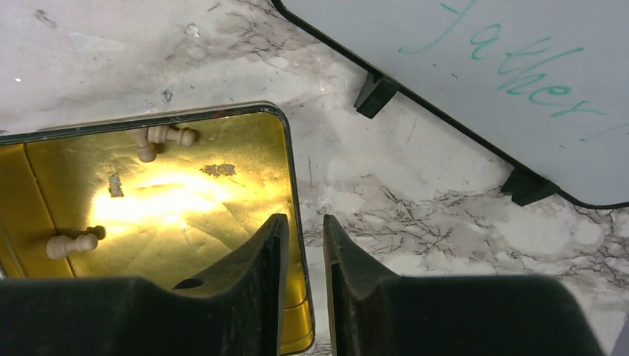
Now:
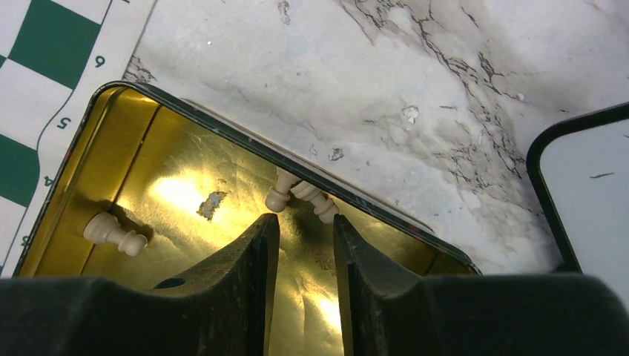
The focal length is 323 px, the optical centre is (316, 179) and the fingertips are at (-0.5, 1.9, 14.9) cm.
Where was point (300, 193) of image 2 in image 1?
[155, 138]
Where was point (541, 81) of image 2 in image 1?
out of view
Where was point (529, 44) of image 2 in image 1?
out of view
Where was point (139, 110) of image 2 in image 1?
[12, 157]
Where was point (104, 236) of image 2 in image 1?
[63, 249]
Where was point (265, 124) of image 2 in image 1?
[104, 109]
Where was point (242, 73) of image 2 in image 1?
[58, 85]
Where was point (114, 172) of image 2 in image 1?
[36, 209]
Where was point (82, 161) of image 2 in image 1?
[1, 220]
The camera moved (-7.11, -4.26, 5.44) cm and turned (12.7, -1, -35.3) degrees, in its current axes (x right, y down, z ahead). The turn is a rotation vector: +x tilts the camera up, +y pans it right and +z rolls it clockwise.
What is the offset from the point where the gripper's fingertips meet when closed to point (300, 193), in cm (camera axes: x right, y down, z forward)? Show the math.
In image 1: (155, 138)
Lens distortion: small
Without the rotation = (155, 138) rotated by (-12.7, 1, 35.3) degrees = (197, 125)
Parallax in x = 197 − 300 = -103 px
Pixels from centre = 197 − 316 = -119 px
Depth = (focal length × move right − pixels from centre × move ahead) / parallax = (323 × (-7.11) − (-119) × 5.44) / (-103) = (-2296.53 − (-647.36)) / (-103) = -1649.17 / (-103) = 16.0 cm
Right of the camera = (x − centre x) × depth / focal length = (300 − 316) × 16.0 / 323 = -0.8 cm
Down from the camera = (y − centre y) × depth / focal length = (193 − 179) × 16.0 / 323 = 0.7 cm
From the fingertips = (right, down, depth) − fingertips = (-0.8, 0.7, 16.0) − (-0.5, 1.9, 14.9) = (-0.3, -1.2, 1.1) cm
Between the fingers? no
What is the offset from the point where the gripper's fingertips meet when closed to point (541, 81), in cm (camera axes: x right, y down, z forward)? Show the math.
In image 1: out of view, so can't triangulate
Depth by eye ≈ 17.1 cm
Right of the camera ≈ 12.1 cm
Down from the camera ≈ -5.2 cm
From the fingertips = (right, down, depth) − fingertips = (12.1, -5.2, 17.1) − (-0.5, 1.9, 14.9) = (12.6, -7.1, 2.2) cm
Between the fingers? no
